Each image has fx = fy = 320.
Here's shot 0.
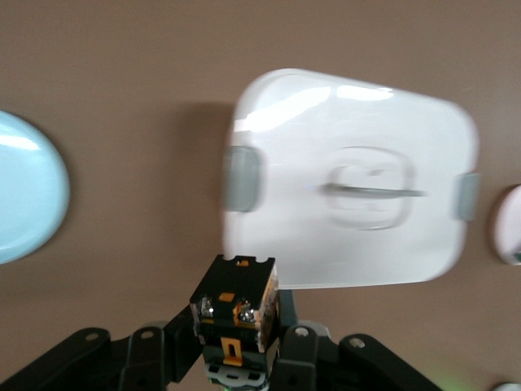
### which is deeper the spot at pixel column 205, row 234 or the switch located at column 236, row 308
the spot at pixel column 205, row 234

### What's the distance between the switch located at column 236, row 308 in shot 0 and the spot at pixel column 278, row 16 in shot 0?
Close to 463 millimetres.

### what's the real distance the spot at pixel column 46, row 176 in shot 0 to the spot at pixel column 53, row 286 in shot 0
roughly 145 millimetres

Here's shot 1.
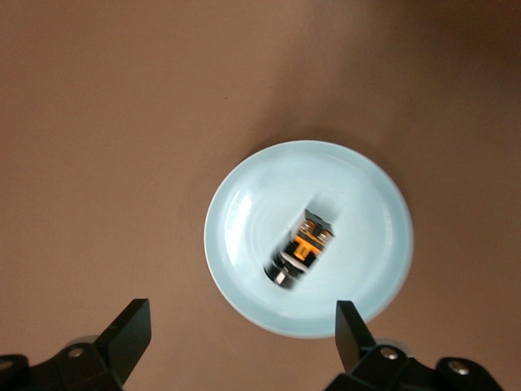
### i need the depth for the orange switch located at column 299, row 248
I'd say 266 millimetres.

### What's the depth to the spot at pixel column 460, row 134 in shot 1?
That's 271 millimetres.

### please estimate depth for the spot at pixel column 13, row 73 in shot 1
Around 299 millimetres.

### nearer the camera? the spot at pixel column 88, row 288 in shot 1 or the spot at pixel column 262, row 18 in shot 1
The nearer one is the spot at pixel column 262, row 18 in shot 1.

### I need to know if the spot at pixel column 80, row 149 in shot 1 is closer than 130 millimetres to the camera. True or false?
false

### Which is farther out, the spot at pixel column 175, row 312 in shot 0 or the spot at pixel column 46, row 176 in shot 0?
The spot at pixel column 175, row 312 in shot 0.

